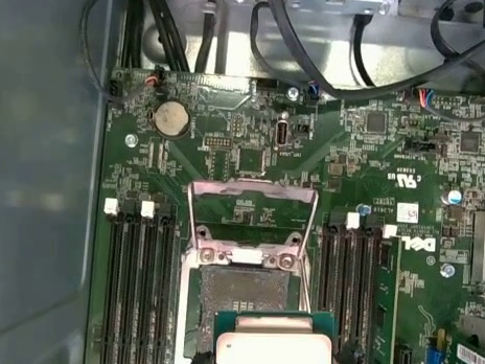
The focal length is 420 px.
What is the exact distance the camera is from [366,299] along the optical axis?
0.240 metres

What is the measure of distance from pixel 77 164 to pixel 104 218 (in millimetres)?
38

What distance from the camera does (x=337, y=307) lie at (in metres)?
0.240

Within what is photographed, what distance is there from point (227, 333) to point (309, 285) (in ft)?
0.338

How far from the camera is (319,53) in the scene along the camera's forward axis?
0.271 metres

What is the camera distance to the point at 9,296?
0.534ft

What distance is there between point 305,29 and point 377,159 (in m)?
0.097

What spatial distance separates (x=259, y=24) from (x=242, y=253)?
14.8cm

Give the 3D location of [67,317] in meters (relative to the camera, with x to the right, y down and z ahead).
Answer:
(-0.093, 0.072, 0.219)

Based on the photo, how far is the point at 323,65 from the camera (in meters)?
0.269

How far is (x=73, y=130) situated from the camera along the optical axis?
21.4cm

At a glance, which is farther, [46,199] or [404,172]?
[404,172]

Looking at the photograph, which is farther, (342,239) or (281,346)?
(342,239)

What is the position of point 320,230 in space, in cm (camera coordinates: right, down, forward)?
(4.7, 2.9, 24.6)

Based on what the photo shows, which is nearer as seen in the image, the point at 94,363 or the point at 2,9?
the point at 2,9

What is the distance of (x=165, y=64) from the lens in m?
0.272

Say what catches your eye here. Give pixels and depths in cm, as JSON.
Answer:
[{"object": "open socket", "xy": [246, 300], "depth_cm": 24.1}]

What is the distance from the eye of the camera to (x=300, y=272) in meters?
0.243
